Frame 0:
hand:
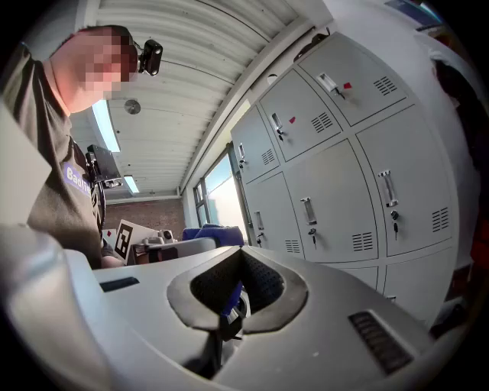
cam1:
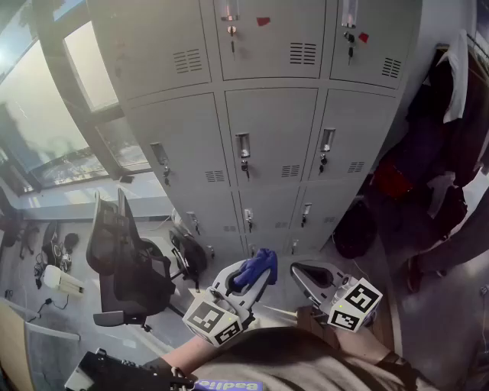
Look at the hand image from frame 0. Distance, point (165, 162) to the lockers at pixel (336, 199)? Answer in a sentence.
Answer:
Going straight from point (165, 162) to the lockers at pixel (336, 199) covers 3.175 m.
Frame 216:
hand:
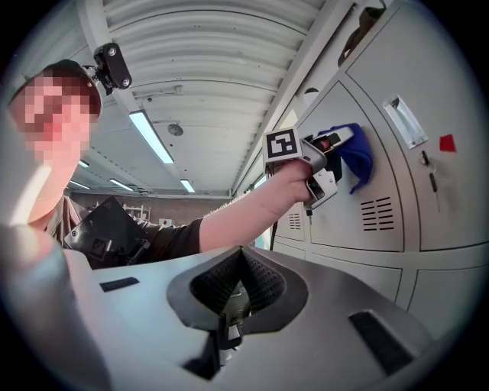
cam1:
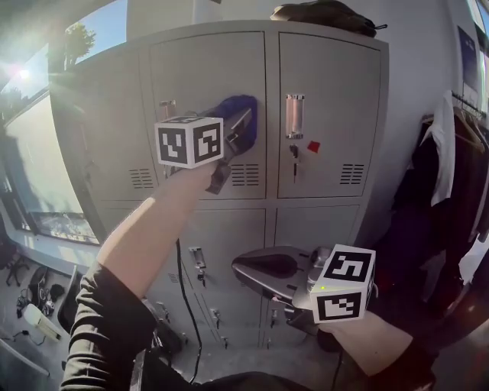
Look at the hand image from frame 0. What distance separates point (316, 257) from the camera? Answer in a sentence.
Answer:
The scene depth at point (316, 257) is 0.393 m.
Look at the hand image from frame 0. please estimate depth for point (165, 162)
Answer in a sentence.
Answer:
Point (165, 162) is at a depth of 2.462 m.
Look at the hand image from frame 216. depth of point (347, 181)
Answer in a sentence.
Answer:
Point (347, 181) appears at a camera distance of 0.220 m.
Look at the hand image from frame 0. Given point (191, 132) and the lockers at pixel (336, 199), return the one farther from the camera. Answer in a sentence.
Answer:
Given point (191, 132) and the lockers at pixel (336, 199), the farther one from the lens is point (191, 132).
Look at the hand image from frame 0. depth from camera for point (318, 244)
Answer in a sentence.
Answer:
The range from the camera to point (318, 244) is 0.391 m.
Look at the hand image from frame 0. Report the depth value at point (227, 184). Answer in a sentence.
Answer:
Point (227, 184) has a depth from the camera of 2.365 m.
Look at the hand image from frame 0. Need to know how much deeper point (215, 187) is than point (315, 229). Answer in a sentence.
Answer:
The camera's distance to point (215, 187) is greater than its distance to point (315, 229) by 2.326 m.
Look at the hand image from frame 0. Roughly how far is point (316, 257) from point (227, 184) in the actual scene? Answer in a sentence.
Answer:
A straight line from point (316, 257) to point (227, 184) would be 2.117 m long.
